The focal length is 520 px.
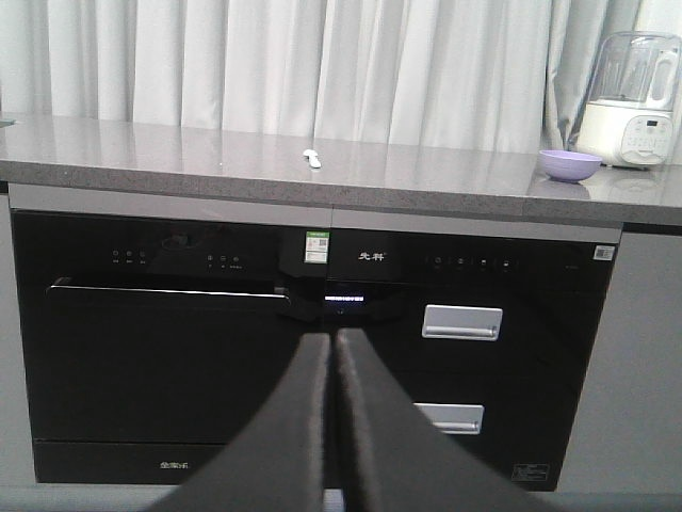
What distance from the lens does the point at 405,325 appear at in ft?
3.59

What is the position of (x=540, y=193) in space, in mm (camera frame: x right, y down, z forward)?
(419, -78, 1050)

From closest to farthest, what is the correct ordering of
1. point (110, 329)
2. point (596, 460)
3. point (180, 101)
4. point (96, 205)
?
point (96, 205) → point (110, 329) → point (596, 460) → point (180, 101)

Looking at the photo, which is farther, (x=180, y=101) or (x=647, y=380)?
(x=180, y=101)

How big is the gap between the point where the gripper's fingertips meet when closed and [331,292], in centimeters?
94.2

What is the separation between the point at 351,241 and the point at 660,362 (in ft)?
2.43

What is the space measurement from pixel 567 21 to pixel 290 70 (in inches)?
32.09

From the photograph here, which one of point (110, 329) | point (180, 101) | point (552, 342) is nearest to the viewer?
point (110, 329)

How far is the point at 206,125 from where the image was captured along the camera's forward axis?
1.55 m

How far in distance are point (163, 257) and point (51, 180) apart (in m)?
0.23

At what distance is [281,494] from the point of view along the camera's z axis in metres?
0.06

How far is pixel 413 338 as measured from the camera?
110.4cm

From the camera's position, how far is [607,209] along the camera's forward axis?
102.6 centimetres

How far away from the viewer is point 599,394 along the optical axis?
1176 millimetres

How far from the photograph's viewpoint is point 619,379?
1.17 meters

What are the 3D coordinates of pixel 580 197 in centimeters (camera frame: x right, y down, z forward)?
(48.9, -6.8, 103.5)

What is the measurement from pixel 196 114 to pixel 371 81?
515 millimetres

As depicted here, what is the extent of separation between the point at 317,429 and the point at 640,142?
5.281 feet

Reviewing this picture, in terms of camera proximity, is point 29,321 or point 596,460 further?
point 596,460

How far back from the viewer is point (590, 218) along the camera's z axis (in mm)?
1031

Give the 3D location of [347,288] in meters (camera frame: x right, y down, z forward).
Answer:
(0.038, 0.112, 1.058)

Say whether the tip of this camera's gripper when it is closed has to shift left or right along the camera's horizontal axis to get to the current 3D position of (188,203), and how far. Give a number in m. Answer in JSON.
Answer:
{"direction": "left", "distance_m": 0.261}

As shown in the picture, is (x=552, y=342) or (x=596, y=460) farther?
(x=596, y=460)

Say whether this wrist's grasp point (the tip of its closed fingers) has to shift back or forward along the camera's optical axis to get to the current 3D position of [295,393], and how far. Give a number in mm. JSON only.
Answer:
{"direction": "back", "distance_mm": 32}

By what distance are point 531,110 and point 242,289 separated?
107.1cm

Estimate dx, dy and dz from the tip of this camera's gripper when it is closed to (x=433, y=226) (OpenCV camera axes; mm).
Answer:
(203, -42, 909)

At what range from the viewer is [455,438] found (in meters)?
1.19
